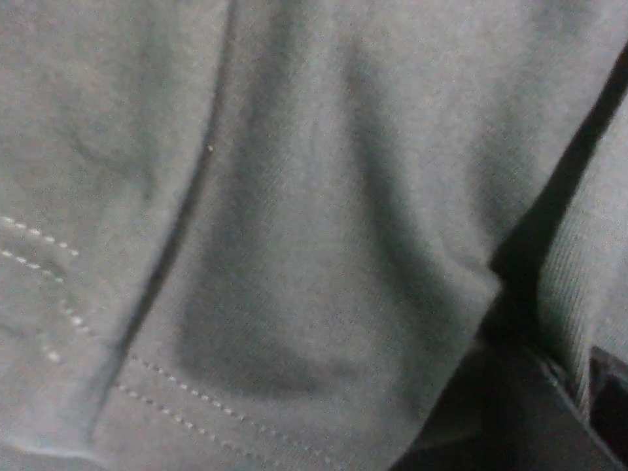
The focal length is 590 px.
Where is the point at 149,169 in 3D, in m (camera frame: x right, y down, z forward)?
(-0.029, -0.012, 0.106)

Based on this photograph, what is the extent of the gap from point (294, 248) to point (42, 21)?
59 millimetres

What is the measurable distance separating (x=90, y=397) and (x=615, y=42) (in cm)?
11.6

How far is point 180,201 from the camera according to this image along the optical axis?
107 millimetres

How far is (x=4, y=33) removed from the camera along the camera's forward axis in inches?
4.03

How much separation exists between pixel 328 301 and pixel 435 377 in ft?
0.082

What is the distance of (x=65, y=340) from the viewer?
108mm

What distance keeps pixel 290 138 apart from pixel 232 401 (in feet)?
0.167

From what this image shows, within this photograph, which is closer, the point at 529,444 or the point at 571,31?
the point at 529,444

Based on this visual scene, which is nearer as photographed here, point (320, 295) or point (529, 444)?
point (529, 444)

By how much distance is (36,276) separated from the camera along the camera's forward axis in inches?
4.29

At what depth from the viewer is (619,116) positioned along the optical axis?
0.353ft

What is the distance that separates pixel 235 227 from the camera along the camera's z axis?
10.9 cm

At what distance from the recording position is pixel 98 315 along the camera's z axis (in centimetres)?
10.7

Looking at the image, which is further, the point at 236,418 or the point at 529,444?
the point at 236,418

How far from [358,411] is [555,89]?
70 millimetres

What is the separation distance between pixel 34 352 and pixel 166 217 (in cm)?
3.5

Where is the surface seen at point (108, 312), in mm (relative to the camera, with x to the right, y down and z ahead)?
(-37, 14, 107)

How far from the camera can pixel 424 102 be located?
0.353 feet

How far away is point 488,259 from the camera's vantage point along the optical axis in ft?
0.360

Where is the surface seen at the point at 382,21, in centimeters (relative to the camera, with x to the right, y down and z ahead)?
(1.2, -3.8, 10.5)
